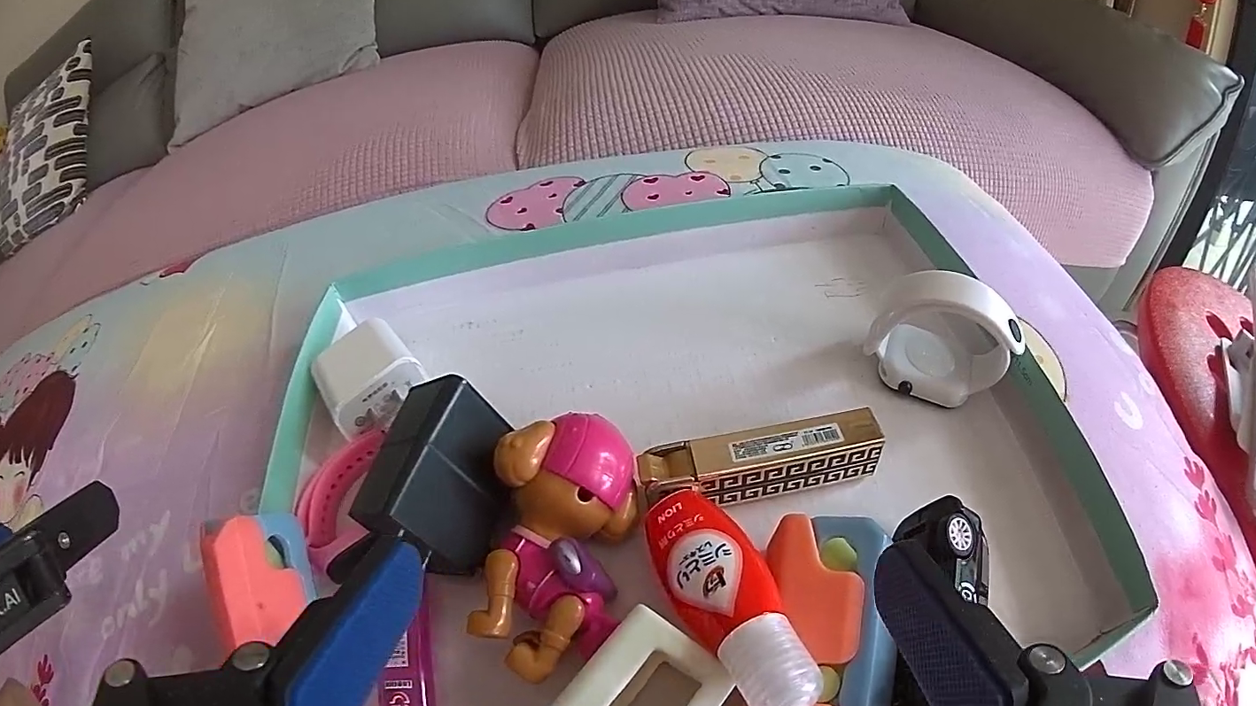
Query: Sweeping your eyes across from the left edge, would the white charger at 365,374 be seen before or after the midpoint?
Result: before
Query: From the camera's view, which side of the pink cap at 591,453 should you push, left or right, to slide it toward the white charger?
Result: right
